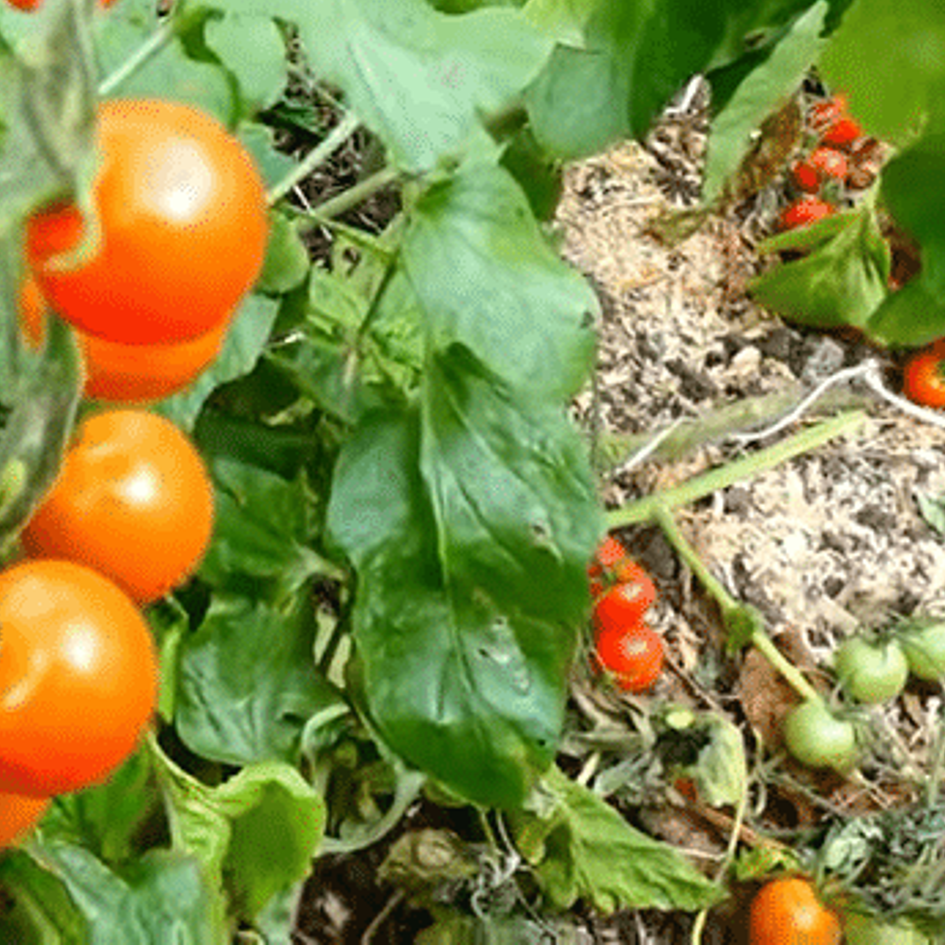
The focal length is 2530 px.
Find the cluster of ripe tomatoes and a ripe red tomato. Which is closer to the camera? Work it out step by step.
Cluster of ripe tomatoes: pixel (102, 486), depth ≈ 32.7 cm
Ripe red tomato: pixel (157, 228), depth ≈ 26.8 cm
Comparison: 26.8 < 32.7
Answer: ripe red tomato
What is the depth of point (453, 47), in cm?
33.2
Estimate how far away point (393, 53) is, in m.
0.331
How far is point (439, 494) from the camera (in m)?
0.466
